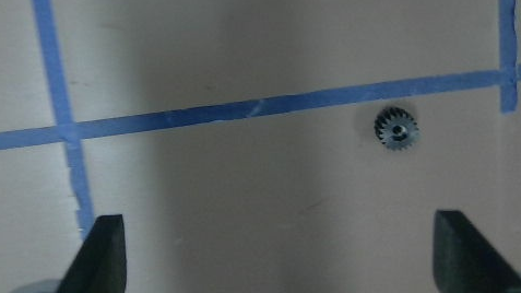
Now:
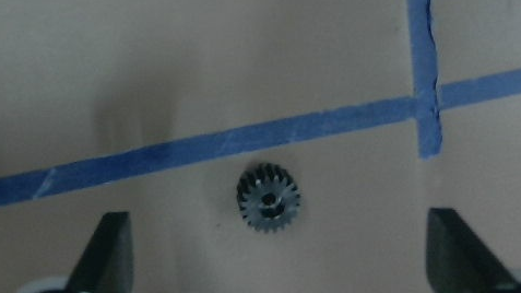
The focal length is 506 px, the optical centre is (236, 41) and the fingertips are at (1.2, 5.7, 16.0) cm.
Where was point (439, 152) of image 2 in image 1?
[515, 110]
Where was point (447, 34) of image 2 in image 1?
out of view
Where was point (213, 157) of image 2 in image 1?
[361, 101]
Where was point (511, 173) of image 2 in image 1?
out of view
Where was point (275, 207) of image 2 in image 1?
[401, 135]
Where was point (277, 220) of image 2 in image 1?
[403, 143]
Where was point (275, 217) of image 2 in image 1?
[401, 140]
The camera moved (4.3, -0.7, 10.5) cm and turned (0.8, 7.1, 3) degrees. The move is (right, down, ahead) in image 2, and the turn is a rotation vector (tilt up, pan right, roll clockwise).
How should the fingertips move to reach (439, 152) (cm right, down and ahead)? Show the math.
Match in image 1: (515, 110)
Lens distortion: small
With the camera's turn undone = (515, 110) rotated by (-0.8, -7.1, -3) degrees = (442, 101)
Parallax in y = 101 - 152 = -51 px
Pixels from centre = 101 - 41 = 60 px
Depth = (focal length * move down - pixels from centre * move ahead) / parallax = (506 * (-0.7) - 60 * 10.5) / (-51) = (-354.2 - 630) / (-51) = -984.2 / (-51) = 19.3 cm
Right of the camera = (x - centre x) * depth / focal length = (439 - 236) * 19.3 / 506 = 7.7 cm
Down from the camera = (y - centre y) * depth / focal length = (152 - 41) * 19.3 / 506 = 4.2 cm
Offset = (right, down, depth) - fingertips = (7.7, 4.2, 19.3) - (1.2, 5.7, 16.0) = (6.5, -1.5, 3.3) cm
Would the fingertips close on that exact spot? no
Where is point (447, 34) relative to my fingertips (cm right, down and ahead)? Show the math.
Match in image 1: out of view, so can't triangulate
Depth by eye ~ 18.6 cm
Right of the camera = (x - centre x) * depth / focal length = (447 - 236) * 18.6 / 506 = 7.8 cm
Down from the camera = (y - centre y) * depth / focal length = (34 - 41) * 18.6 / 506 = -0.3 cm
Offset = (right, down, depth) - fingertips = (7.8, -0.3, 18.6) - (1.2, 5.7, 16.0) = (6.6, -6.0, 2.6) cm
Would the fingertips close on that exact spot? no
